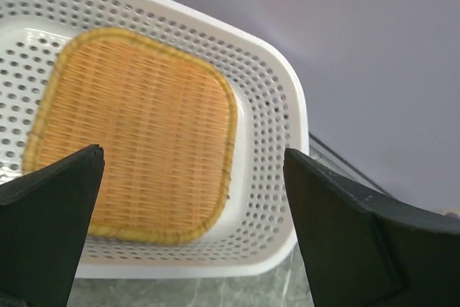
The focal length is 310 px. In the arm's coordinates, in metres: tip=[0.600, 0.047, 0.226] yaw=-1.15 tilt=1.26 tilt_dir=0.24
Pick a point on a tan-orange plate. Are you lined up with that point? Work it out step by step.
Tan-orange plate: at (127, 94)
Where the gripper would land if lowered vertically: (110, 186)
Gap right in the picture ≈ 0.006 m
Gap up in the picture ≈ 0.089 m
Picture right, in the arm's axes = (cos(yaw), sin(yaw)) = (cos(-1.15), sin(-1.15)) = (0.408, -0.913)
Picture up, in the arm's axes = (-sin(yaw), cos(yaw)) = (0.913, 0.408)
Move = gap right × picture right + gap up × picture up = 0.006 × (0.408, -0.913) + 0.089 × (0.913, 0.408) = (0.084, 0.031) m
Target = tip + move = (0.600, 0.047) + (0.084, 0.031) = (0.684, 0.078) m
Distance to move = √(0.084² + 0.031²) = 0.090 m
Lined up (within 0.02 m)? 0.090 ≥ 0.02, so no
